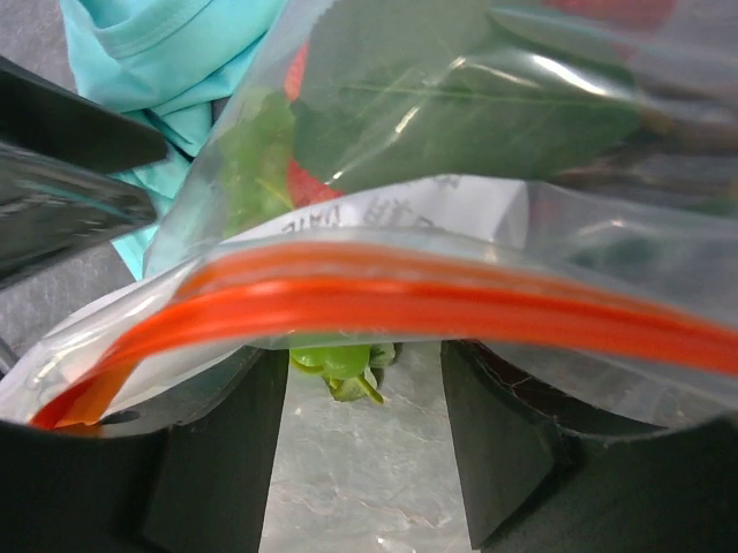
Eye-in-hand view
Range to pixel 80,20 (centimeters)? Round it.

23 centimeters

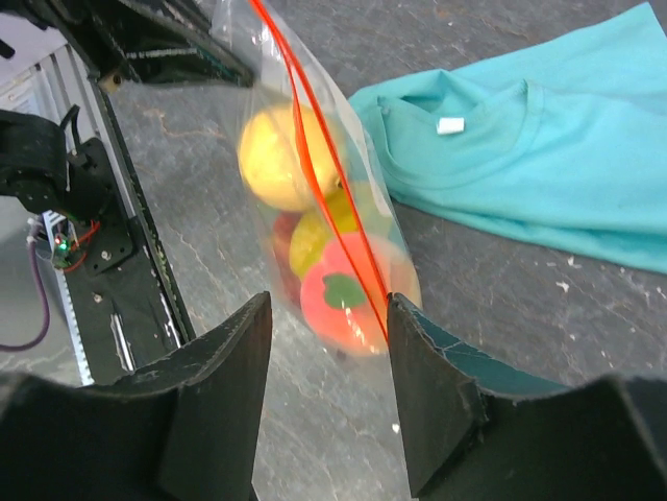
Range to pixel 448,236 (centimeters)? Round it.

41 centimeters

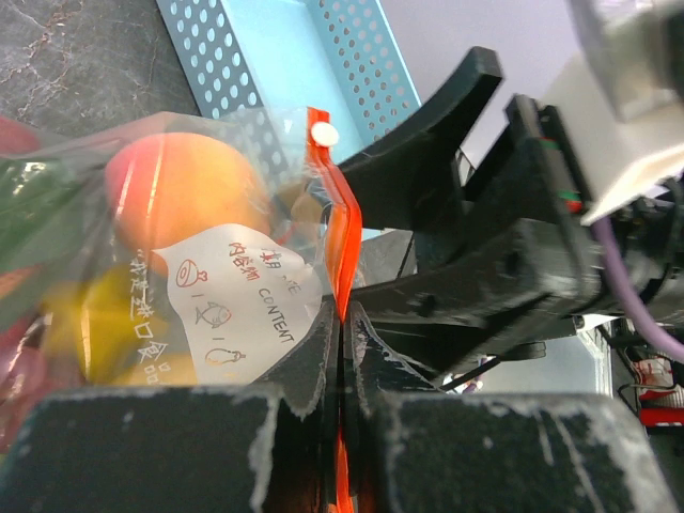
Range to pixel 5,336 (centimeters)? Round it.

20 centimeters

